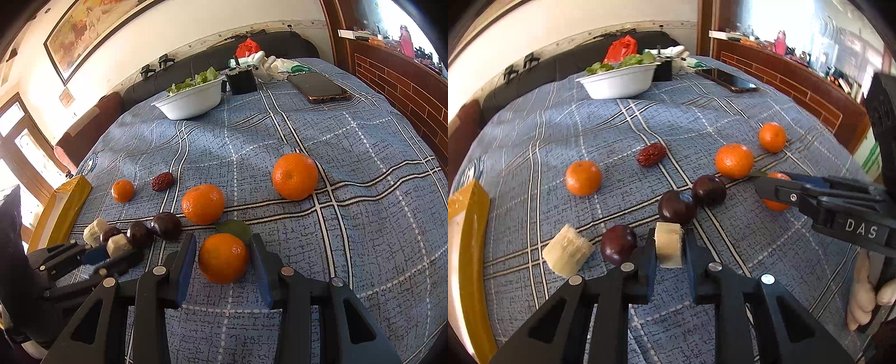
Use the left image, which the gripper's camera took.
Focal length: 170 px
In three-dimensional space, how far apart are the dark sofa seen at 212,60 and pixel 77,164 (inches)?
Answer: 55.8 in.
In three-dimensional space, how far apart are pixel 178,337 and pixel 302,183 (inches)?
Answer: 5.9 in.
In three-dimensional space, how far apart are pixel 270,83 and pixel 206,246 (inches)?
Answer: 14.1 in.
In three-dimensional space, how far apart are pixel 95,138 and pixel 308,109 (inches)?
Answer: 66.4 in.
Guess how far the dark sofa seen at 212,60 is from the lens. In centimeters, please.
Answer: 108.0 cm.
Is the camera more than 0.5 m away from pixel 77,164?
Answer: Yes.
